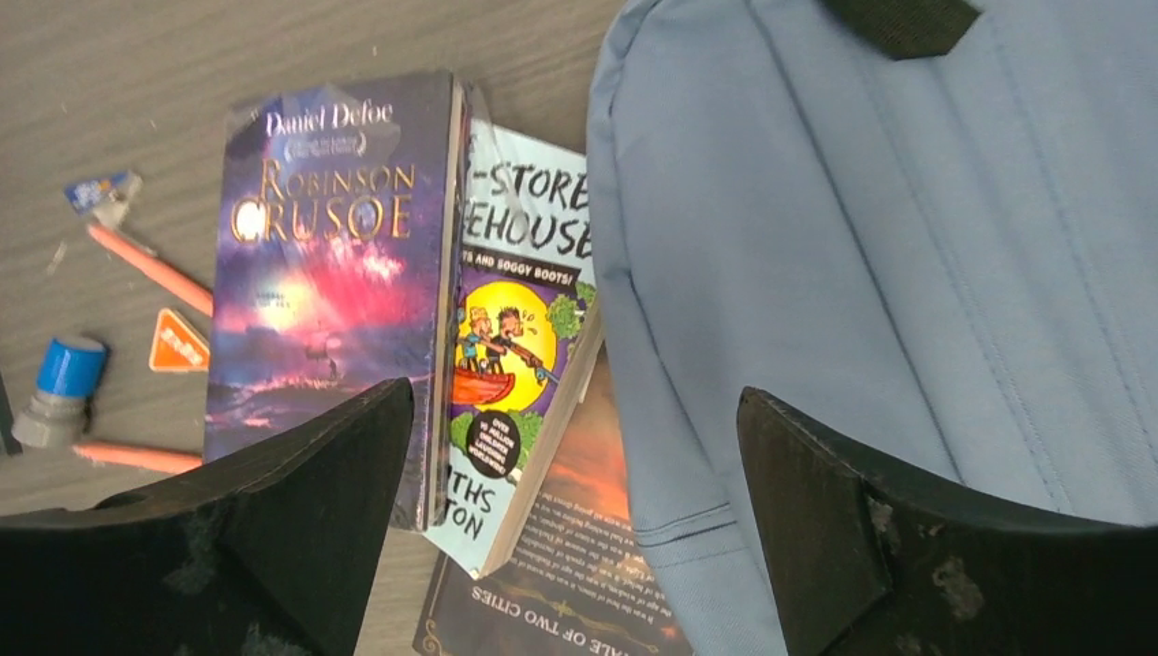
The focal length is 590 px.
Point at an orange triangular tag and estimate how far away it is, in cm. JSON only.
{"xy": [179, 356], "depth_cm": 35.1}
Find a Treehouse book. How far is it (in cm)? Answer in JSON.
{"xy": [529, 276], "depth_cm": 27.0}
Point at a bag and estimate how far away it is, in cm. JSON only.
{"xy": [874, 222], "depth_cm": 21.4}
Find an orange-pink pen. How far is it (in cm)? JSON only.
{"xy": [163, 274], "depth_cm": 35.2}
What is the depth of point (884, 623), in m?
0.08
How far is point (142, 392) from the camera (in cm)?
37.0
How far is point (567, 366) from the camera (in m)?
0.26
